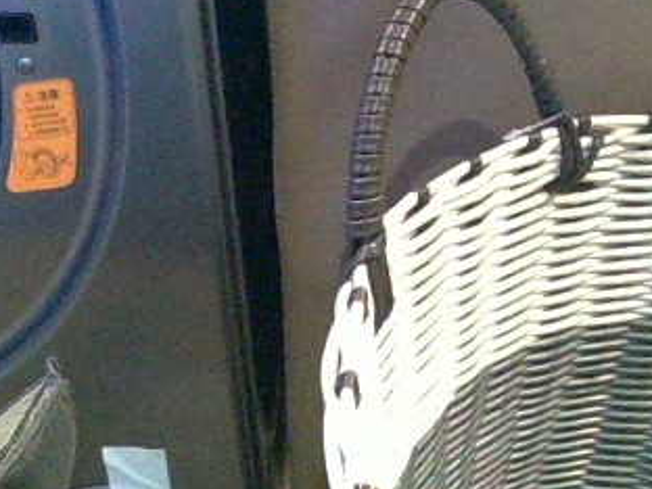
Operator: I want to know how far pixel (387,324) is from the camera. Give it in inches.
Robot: 11.4 inches.
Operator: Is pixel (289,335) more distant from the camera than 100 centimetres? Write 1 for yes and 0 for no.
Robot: 0
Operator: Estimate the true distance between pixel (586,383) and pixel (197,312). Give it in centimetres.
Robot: 22.0 centimetres.
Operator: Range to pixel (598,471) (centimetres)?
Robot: 49.4 centimetres.
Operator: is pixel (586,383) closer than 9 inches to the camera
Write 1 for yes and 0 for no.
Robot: 0
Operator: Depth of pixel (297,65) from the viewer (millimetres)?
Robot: 419 millimetres.
